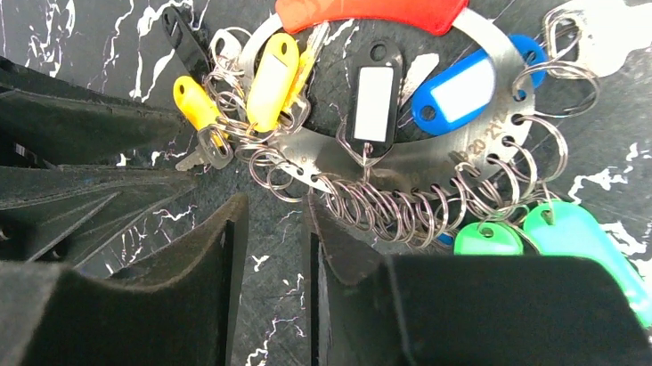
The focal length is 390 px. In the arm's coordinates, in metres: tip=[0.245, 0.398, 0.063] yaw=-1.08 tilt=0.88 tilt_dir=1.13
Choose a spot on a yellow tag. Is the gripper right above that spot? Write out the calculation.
Yellow tag: pixel (277, 68)
Spot straight below the gripper: (323, 180)
Offset right in the picture ≈ -0.021 m
Offset up in the picture ≈ 0.051 m
Picture right, in the arm's axes = (cos(yaw), sin(yaw)) = (cos(-1.08), sin(-1.08)) = (0.471, -0.882)
Picture up, in the arm's axes = (-sin(yaw), cos(yaw)) = (0.882, 0.471)
Move = offset right × picture right + offset up × picture up = -0.021 × (0.471, -0.882) + 0.051 × (0.882, 0.471) = (0.035, 0.043) m
New position = tip + move = (0.245, 0.398) + (0.035, 0.043) = (0.280, 0.441) m
Distance to move = √(0.035² + 0.043²) = 0.055 m
Lined up (within 0.02 m)? 0.055 ≥ 0.02, so no
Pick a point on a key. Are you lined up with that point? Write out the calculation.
Key: pixel (621, 28)
Spot straight below the gripper: (323, 180)
Offset right in the picture ≈ 0.100 m
Offset up in the picture ≈ 0.062 m
Picture right, in the arm's axes = (cos(yaw), sin(yaw)) = (cos(-1.08), sin(-1.08)) = (0.471, -0.882)
Picture up, in the arm's axes = (-sin(yaw), cos(yaw)) = (0.882, 0.471)
Move = offset right × picture right + offset up × picture up = 0.100 × (0.471, -0.882) + 0.062 × (0.882, 0.471) = (0.102, -0.059) m
New position = tip + move = (0.245, 0.398) + (0.102, -0.059) = (0.347, 0.339) m
Distance to move = √(0.102² + (-0.059)²) = 0.118 m
Lined up (within 0.02 m)? 0.118 ≥ 0.02, so no
